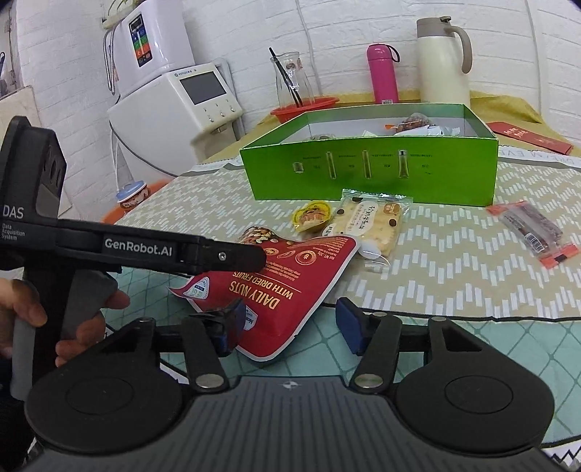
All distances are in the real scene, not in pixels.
<question>How far is the spot at pixel column 136, row 244 to the spot at pixel column 233, row 370?</question>
<answer>About 9.2 centimeters.</answer>
<question>Depth reading at the spot at pixel column 439, row 284?</question>
<answer>About 16.1 centimeters.</answer>
<question>what is distance of the spot at pixel column 425, row 328 to the camera</question>
<answer>About 8.8 centimeters.</answer>
<question>What is the direct line distance between the spot at pixel column 425, row 328 and the spot at pixel column 440, row 157?</question>
<answer>About 18.3 centimeters.</answer>
